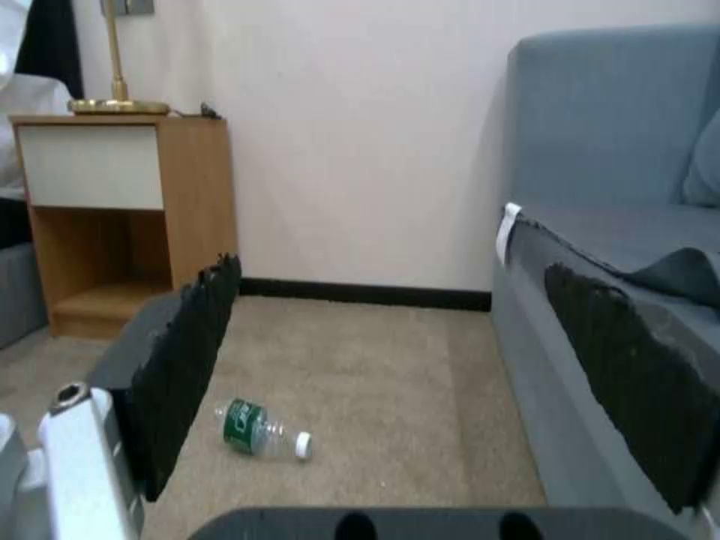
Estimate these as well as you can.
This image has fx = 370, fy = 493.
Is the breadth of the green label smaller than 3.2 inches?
Yes

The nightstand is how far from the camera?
35.1 inches

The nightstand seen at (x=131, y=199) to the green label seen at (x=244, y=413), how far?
21.4 inches

